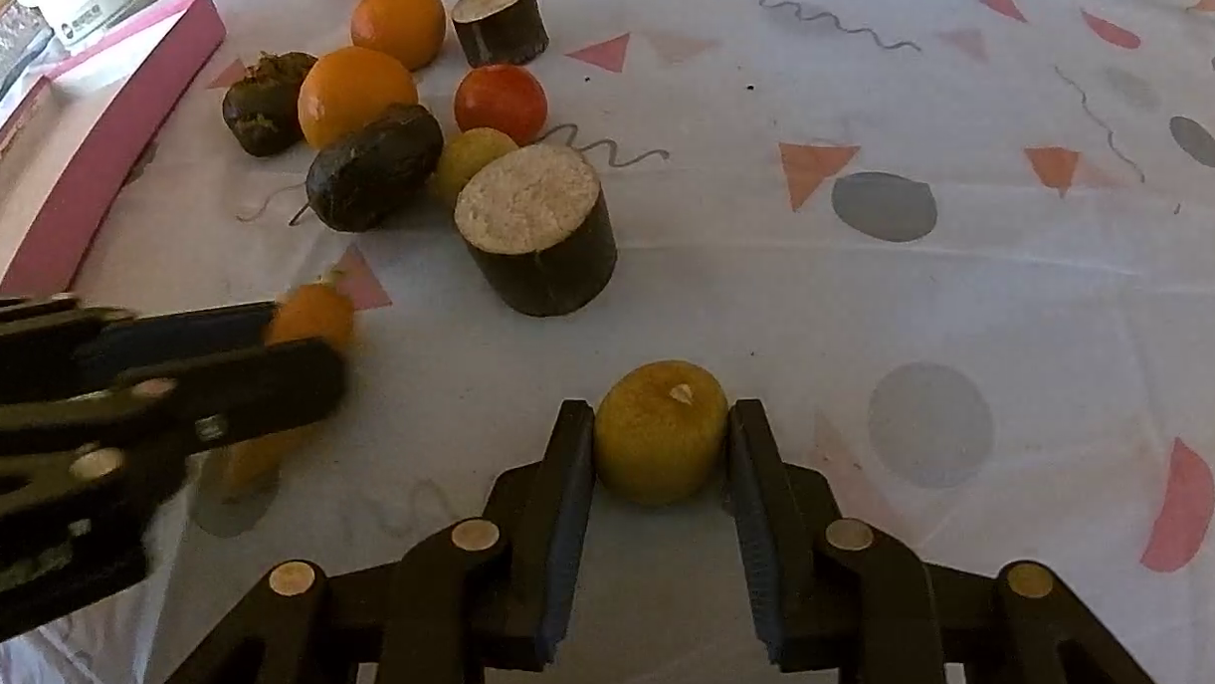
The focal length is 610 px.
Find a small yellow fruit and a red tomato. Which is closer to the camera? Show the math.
Small yellow fruit: at (664, 415), depth ≈ 10.7 cm
Red tomato: at (499, 97), depth ≈ 17.5 cm
Comparison: 10.7 < 17.5
Answer: small yellow fruit
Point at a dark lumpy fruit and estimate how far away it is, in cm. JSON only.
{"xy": [376, 168], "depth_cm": 14.2}
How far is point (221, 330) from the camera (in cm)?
11.8
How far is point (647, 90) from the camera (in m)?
0.20
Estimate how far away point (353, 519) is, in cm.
11.2
